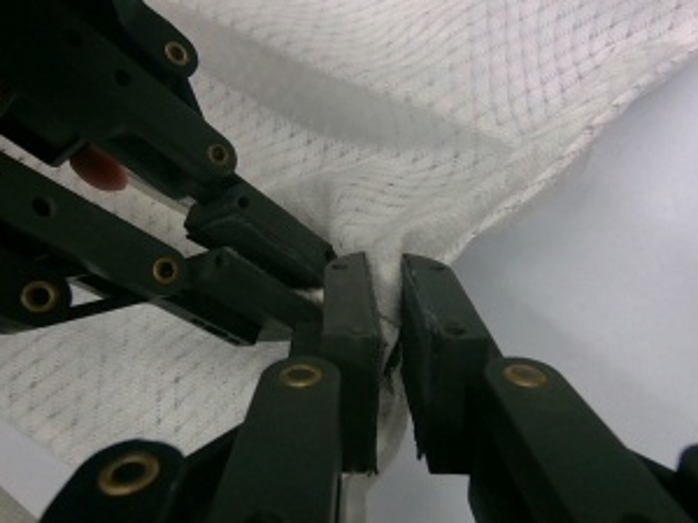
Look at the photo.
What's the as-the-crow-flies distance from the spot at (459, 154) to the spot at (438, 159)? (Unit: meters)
0.006 m
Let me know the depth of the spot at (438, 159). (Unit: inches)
6.2 in
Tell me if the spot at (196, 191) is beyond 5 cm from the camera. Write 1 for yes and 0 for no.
1
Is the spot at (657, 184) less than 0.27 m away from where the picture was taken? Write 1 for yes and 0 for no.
1
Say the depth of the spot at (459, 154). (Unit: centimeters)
15.6 cm
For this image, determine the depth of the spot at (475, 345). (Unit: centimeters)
9.0 cm
